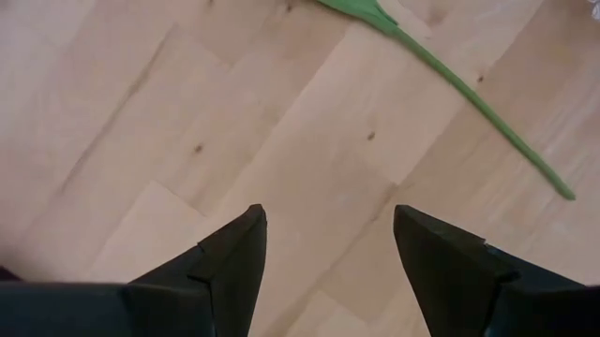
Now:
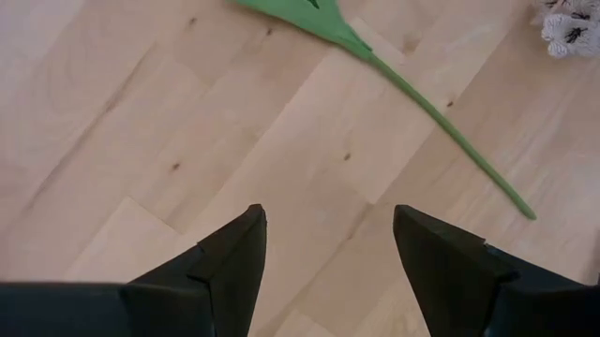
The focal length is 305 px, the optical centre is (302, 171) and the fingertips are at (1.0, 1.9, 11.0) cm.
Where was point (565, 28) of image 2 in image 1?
out of view
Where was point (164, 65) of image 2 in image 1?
[185, 47]
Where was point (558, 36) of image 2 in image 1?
out of view
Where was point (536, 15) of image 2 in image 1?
out of view
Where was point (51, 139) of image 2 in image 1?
[78, 125]
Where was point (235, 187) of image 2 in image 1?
[256, 170]
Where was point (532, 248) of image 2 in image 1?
[569, 230]
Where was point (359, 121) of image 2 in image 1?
[383, 98]
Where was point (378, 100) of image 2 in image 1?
[403, 76]
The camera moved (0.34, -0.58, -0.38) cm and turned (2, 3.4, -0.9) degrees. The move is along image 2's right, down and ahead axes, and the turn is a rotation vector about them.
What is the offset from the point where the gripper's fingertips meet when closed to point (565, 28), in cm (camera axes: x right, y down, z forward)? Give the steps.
Match in image 1: out of view, so can't triangulate
Depth by eye ≈ 19.1 cm
Right of the camera ≈ 16.7 cm
Down from the camera ≈ -9.1 cm
Offset = (right, down, depth) - fingertips = (16.7, -9.1, 19.1) - (1.0, 1.9, 11.0) = (15.7, -11.0, 8.1) cm
Between the fingers? no
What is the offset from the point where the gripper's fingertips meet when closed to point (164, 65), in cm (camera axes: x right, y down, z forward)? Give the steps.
Match in image 1: (185, 47)
Lens distortion: small, but the parallax is too slight for a reliable depth
Depth by eye ≈ 20.0 cm
Right of the camera ≈ -9.2 cm
Down from the camera ≈ -7.0 cm
Offset = (right, down, depth) - fingertips = (-9.2, -7.0, 20.0) - (1.0, 1.9, 11.0) = (-10.2, -8.9, 9.0) cm
Between the fingers? no
